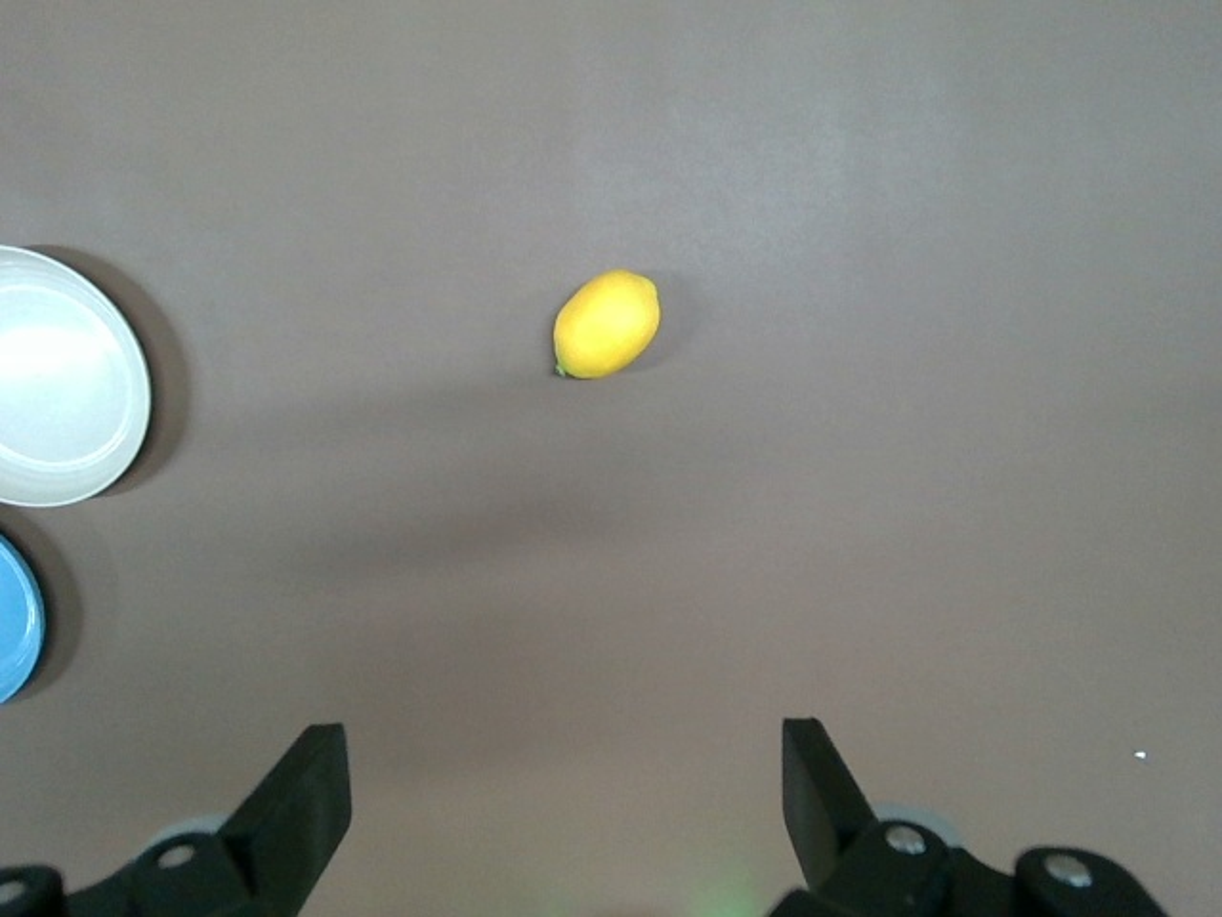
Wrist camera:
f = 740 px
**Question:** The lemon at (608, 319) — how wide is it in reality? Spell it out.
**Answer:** Seven centimetres

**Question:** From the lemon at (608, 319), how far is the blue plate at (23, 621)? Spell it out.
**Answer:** Fifty-three centimetres

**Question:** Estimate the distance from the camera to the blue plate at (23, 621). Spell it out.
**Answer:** Fifty-nine centimetres

